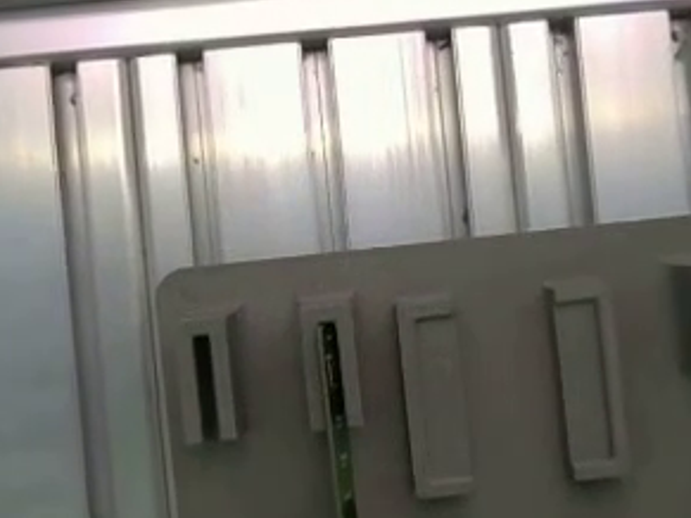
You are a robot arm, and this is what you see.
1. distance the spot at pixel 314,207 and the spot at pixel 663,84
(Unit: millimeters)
120 mm
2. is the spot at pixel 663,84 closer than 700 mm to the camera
yes
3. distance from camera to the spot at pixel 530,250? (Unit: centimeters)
29.1 cm
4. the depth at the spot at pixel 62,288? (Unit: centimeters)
30.0 cm
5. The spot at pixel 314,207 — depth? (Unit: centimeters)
30.0 cm
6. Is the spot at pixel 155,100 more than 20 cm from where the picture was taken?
yes
